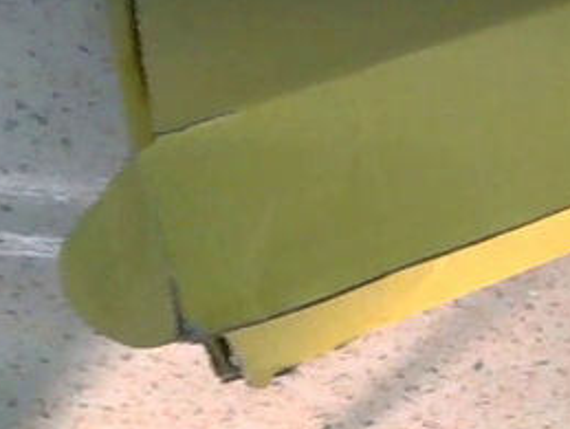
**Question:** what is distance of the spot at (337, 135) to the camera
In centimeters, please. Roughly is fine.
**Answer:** 13 centimeters

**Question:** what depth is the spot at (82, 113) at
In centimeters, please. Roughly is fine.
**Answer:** 25 centimeters

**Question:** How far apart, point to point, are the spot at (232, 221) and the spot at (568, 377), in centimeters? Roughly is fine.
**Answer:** 26 centimeters

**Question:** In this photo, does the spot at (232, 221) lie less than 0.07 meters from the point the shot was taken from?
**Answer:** nope

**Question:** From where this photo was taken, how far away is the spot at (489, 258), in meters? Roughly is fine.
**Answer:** 0.12 meters

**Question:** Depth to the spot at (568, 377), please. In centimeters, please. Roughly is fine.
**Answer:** 34 centimeters

